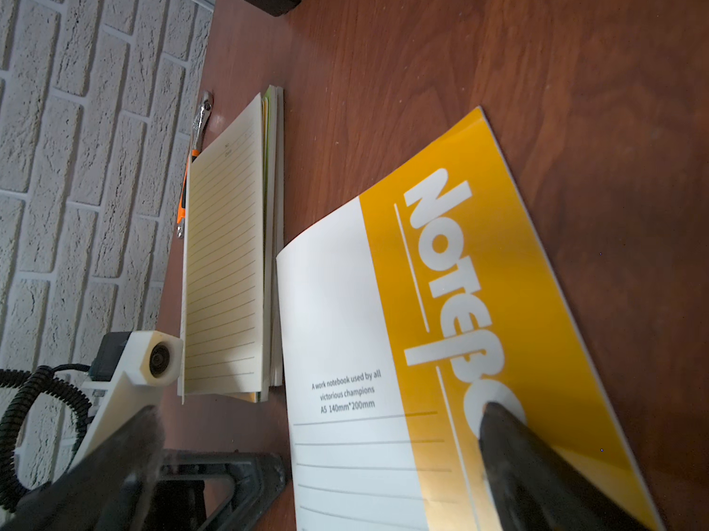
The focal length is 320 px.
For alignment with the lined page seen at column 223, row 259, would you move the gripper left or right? Left.
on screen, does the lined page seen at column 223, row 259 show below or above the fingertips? Above.
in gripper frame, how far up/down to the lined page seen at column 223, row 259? Down: 3.1 centimeters.
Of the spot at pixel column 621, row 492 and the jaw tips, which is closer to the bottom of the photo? The spot at pixel column 621, row 492.
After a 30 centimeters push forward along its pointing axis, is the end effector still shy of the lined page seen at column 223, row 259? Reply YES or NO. NO.
